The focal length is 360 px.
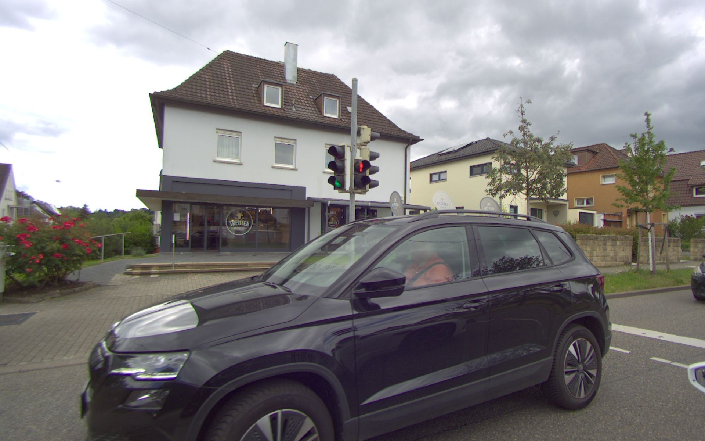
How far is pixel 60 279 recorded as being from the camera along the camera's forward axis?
8.48 m

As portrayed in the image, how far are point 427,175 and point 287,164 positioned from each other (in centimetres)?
1542

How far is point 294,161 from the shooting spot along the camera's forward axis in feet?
59.4

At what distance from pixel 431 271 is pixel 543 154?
8605 mm

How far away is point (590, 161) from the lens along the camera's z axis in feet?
110

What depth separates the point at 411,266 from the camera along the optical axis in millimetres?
3075

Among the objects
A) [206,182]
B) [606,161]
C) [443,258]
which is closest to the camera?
[443,258]

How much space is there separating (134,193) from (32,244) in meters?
7.24

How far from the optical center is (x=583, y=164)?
110ft

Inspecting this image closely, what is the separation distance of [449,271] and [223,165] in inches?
614

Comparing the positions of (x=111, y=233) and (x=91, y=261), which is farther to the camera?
(x=111, y=233)

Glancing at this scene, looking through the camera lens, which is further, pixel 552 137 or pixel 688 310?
pixel 552 137

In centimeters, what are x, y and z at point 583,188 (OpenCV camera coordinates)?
(2080, -304, 3297)

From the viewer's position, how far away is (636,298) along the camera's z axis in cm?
837

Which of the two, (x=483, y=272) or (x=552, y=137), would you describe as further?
(x=552, y=137)

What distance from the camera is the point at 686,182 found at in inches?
1457

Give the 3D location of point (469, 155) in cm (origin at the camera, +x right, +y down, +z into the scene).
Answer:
(834, -476, 2640)

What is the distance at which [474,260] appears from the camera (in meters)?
2.66

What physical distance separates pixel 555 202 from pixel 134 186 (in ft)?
87.4

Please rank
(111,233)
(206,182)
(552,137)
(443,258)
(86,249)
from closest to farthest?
(443,258) < (86,249) < (552,137) < (111,233) < (206,182)

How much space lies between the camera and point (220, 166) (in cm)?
1649

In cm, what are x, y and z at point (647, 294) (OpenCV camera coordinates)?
(725, 170, 896)

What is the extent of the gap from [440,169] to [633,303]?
22058 millimetres
